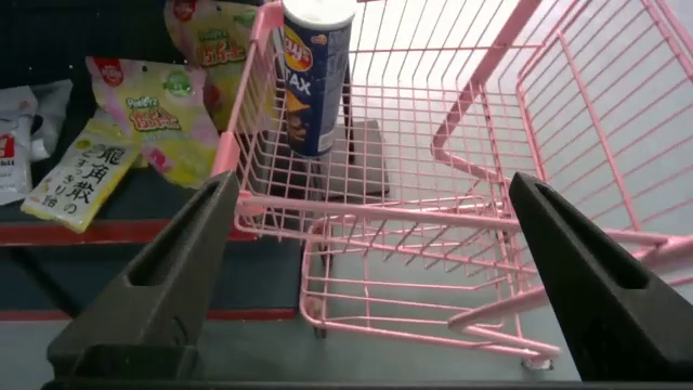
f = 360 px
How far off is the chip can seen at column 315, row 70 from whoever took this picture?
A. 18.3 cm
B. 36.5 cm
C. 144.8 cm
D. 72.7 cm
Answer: B
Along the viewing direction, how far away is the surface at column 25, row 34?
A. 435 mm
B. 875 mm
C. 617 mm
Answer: C
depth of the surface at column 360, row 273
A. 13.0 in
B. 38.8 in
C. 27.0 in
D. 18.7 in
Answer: B
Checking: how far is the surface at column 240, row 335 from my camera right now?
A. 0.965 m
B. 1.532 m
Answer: A
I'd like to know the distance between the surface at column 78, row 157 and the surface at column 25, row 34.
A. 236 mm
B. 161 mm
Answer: A
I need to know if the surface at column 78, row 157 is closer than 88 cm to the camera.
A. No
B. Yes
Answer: B
